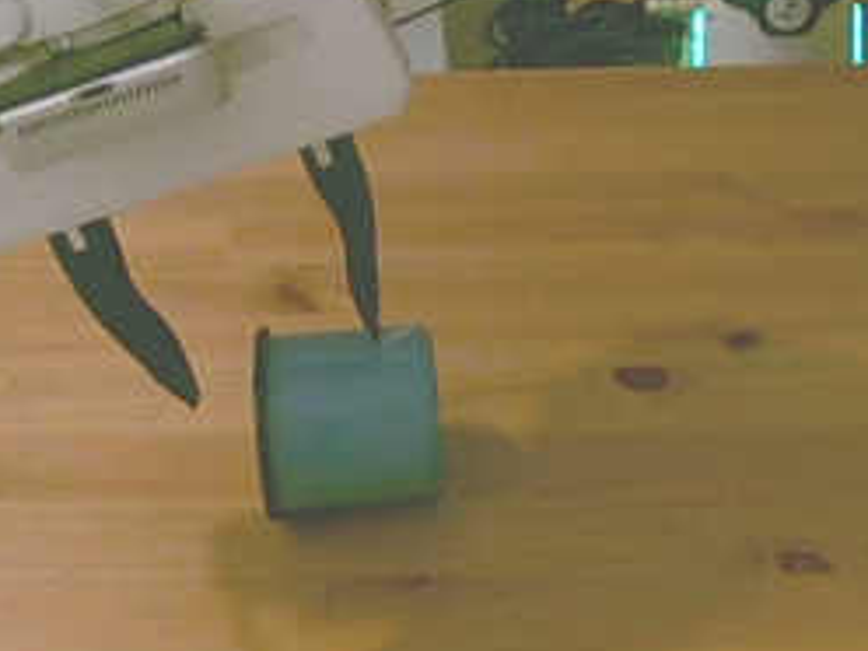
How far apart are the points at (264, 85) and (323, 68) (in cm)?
2.5
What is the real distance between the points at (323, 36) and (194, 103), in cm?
5.9
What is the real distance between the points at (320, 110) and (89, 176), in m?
0.097
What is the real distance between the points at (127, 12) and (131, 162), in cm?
6.7
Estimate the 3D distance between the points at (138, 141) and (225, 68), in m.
0.048
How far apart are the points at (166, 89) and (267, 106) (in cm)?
4.0
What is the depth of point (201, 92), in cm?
54.8
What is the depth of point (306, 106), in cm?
55.4
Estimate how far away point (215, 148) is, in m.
0.557
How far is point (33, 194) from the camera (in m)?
0.556
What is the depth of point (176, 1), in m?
0.534
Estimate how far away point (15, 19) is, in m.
0.507
